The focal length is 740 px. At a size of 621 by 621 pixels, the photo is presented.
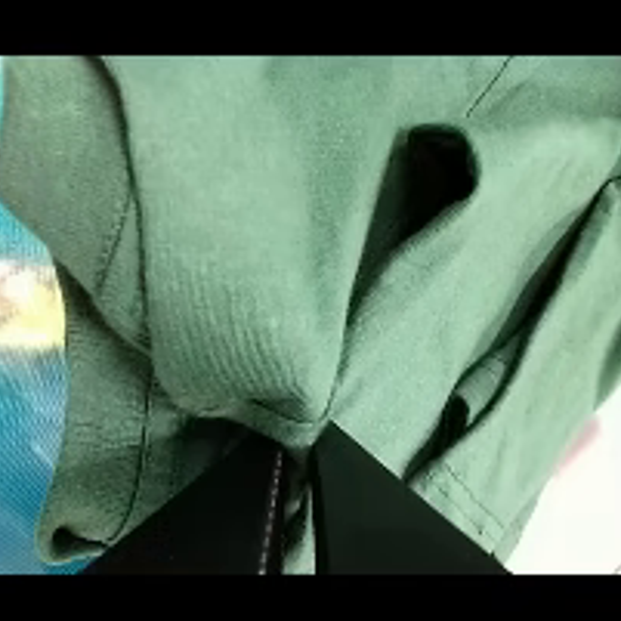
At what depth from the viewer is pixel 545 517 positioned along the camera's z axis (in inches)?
15.93

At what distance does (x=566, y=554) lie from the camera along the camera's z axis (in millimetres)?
440

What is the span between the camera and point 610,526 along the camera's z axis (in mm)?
457

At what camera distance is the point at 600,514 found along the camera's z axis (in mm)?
444
